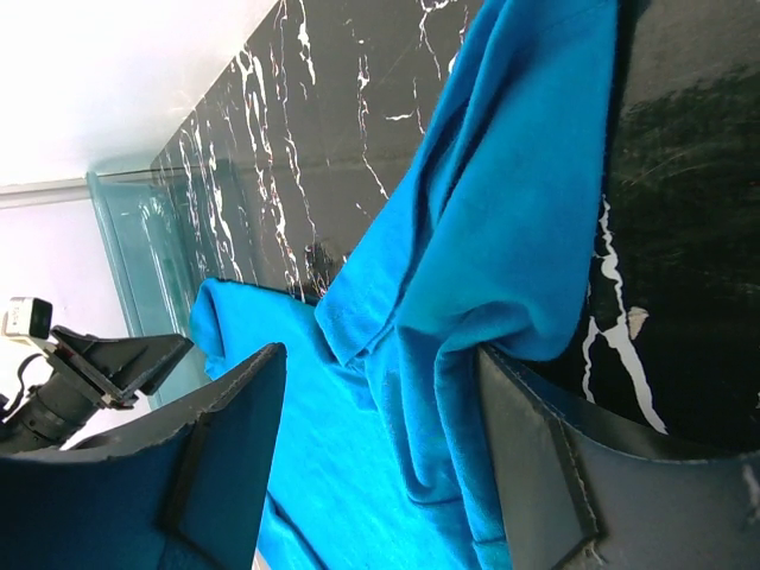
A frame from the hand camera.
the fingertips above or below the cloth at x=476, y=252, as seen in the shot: Below.
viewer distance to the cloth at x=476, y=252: 12 cm.
